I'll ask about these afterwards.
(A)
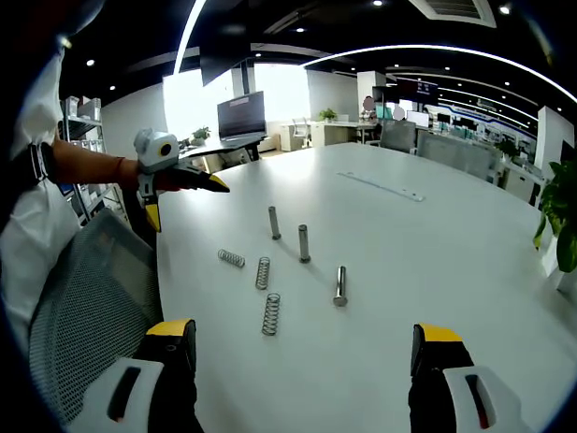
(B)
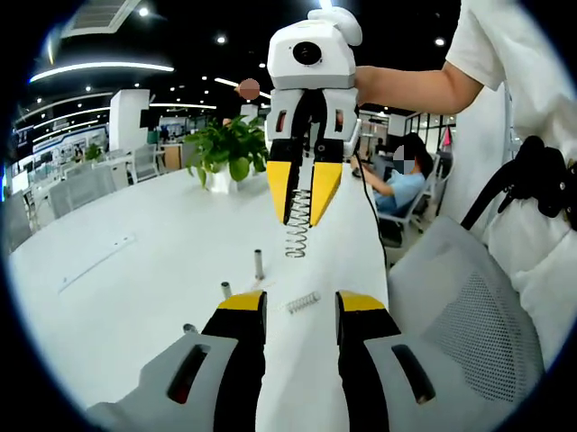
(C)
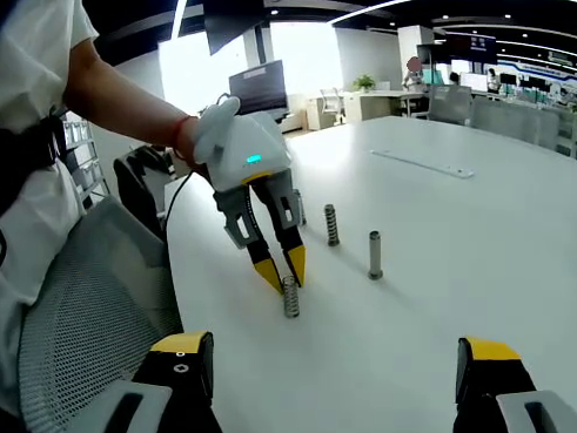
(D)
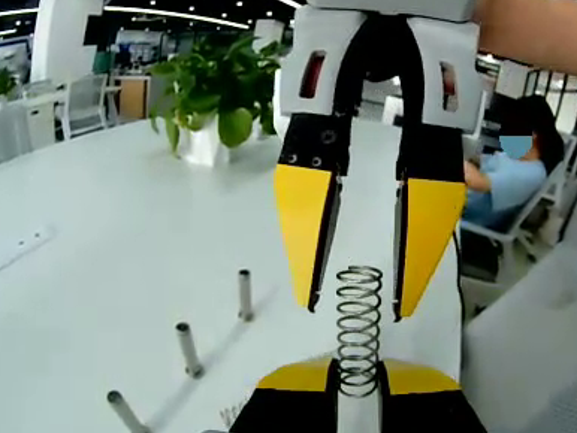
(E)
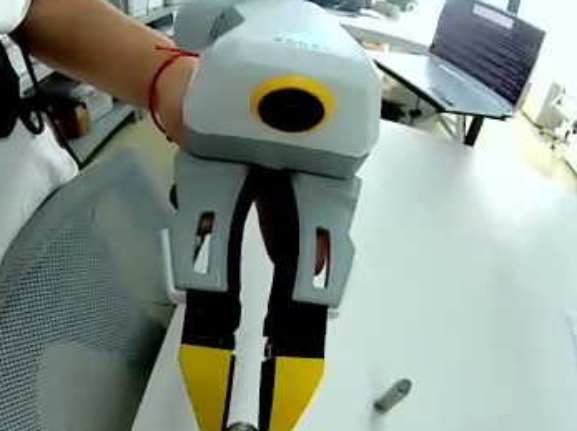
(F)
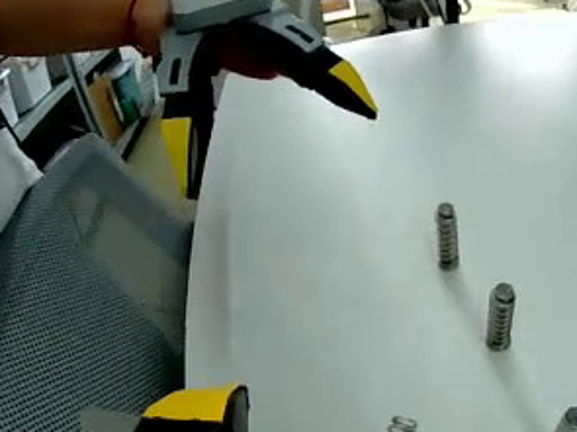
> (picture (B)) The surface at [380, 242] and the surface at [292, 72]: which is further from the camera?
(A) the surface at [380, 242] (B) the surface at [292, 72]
A
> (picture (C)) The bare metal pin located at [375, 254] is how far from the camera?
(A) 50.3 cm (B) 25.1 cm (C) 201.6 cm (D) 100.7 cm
B
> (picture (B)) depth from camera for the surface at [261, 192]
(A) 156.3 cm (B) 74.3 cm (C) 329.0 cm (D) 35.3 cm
B
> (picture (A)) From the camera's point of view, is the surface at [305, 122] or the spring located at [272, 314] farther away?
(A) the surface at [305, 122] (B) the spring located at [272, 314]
A
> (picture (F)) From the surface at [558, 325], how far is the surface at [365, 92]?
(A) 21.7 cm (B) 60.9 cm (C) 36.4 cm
A
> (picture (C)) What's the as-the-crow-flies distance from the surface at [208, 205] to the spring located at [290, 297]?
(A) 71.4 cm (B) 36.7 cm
B
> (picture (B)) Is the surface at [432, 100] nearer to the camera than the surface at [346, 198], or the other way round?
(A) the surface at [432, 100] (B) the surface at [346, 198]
A
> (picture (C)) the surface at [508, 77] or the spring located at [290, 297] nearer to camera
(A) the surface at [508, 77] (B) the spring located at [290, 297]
B
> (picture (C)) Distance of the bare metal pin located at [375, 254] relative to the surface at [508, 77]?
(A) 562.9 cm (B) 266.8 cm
A
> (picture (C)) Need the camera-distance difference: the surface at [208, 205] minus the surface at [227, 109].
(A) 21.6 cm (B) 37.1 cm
B
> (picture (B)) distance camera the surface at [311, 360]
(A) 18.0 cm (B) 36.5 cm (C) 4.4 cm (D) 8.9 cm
A
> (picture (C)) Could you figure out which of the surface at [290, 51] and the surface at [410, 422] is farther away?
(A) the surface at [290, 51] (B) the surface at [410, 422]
A
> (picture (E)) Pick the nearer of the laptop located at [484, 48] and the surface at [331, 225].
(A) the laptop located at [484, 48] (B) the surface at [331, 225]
B
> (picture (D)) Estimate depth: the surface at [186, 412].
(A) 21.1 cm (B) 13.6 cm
A
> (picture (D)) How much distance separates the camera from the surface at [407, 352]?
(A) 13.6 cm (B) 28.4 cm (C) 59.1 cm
B
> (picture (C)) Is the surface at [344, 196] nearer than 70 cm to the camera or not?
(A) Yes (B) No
A
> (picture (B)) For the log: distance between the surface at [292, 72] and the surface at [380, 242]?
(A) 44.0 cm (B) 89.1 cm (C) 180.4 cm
A
